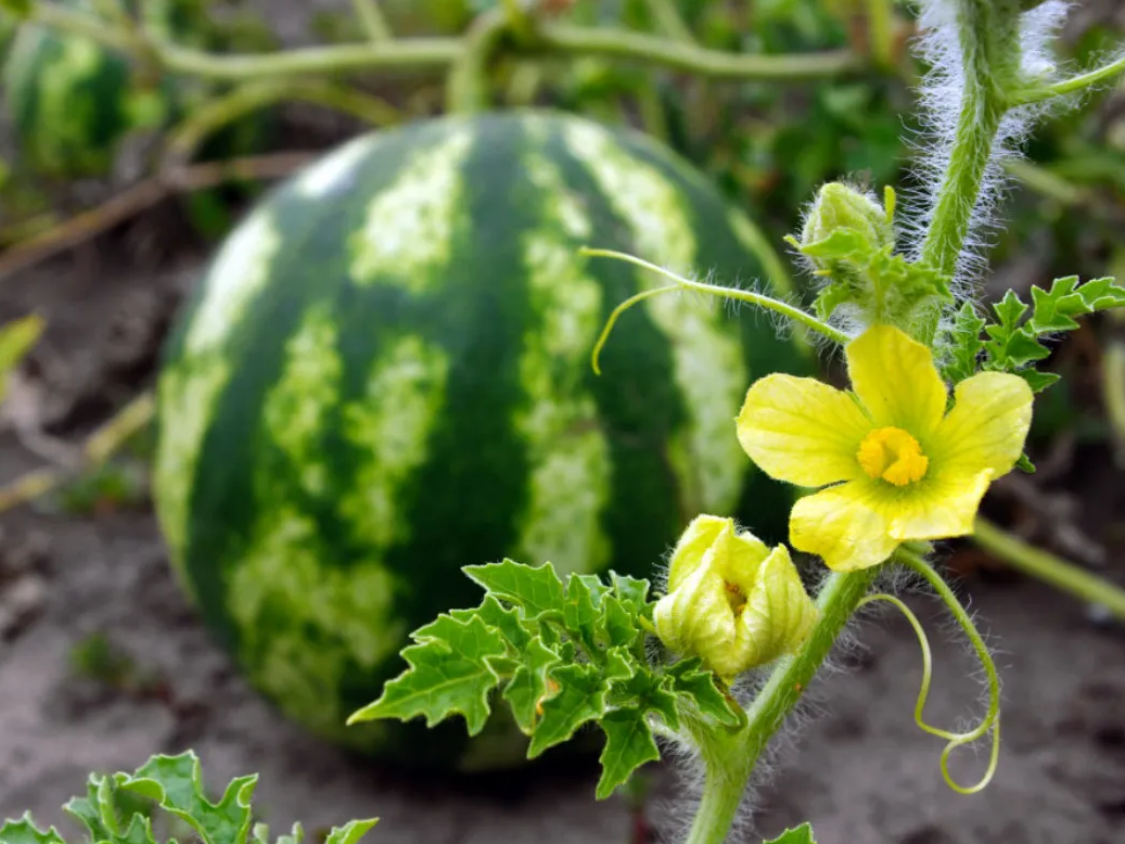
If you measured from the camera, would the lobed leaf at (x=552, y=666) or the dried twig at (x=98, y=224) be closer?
Going with the lobed leaf.

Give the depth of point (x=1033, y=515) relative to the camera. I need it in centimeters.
55 cm, roughly.

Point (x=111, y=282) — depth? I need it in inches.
It's 30 in away.

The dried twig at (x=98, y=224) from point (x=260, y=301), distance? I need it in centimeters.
25 cm

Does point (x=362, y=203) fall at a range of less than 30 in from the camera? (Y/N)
Y.

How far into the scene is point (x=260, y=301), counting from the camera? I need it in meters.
Point (x=260, y=301) sits about 0.48 m away.

